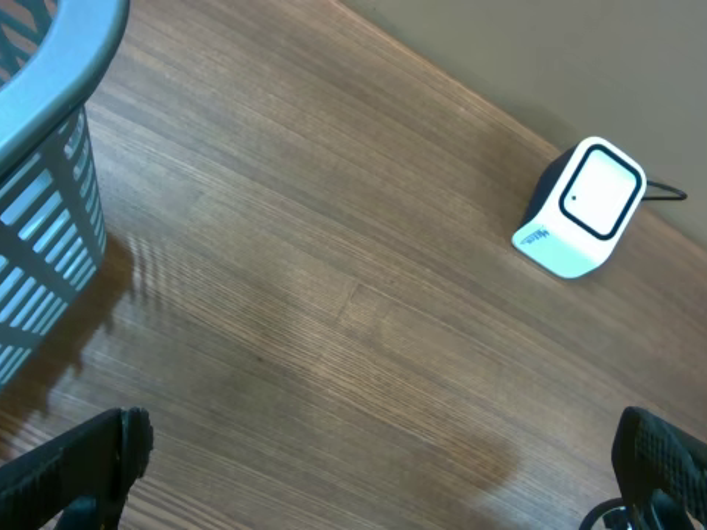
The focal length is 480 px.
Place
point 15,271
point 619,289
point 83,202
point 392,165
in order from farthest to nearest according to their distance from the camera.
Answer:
point 619,289
point 392,165
point 83,202
point 15,271

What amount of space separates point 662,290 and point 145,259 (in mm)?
572

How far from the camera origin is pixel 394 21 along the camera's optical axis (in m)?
0.542

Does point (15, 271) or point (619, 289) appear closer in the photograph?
point (15, 271)

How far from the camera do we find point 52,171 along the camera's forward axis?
20.4 centimetres

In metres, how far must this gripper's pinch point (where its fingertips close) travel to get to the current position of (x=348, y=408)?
0.339

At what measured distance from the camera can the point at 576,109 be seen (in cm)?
52.9

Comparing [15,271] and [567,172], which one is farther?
[567,172]

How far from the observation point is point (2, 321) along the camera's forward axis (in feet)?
0.813

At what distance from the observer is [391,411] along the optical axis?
431mm

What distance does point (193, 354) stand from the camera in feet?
1.309

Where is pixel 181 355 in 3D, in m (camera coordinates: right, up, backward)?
(-0.139, -0.074, -0.396)

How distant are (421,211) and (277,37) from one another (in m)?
0.238

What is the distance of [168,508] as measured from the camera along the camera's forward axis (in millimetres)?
365

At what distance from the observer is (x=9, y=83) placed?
14.0 centimetres

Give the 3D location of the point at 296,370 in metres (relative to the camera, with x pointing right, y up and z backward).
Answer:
(-0.049, -0.091, -0.418)

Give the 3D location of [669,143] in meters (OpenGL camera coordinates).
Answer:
(0.351, 0.135, -0.510)

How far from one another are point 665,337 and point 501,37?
0.392 meters

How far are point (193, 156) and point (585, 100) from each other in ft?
1.371

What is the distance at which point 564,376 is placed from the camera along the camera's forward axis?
19.32 inches

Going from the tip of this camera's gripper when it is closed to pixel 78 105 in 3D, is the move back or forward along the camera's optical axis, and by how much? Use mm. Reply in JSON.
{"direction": "forward", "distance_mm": 54}

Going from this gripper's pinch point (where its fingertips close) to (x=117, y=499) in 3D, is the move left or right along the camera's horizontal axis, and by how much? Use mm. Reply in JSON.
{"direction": "left", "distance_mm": 48}

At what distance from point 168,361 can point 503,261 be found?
341 mm

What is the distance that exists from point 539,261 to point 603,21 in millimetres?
242

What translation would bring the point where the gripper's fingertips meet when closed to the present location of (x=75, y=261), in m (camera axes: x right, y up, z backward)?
(-0.177, 0.036, -0.210)

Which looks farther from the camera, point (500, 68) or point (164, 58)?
point (500, 68)

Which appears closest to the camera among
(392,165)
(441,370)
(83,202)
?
(83,202)
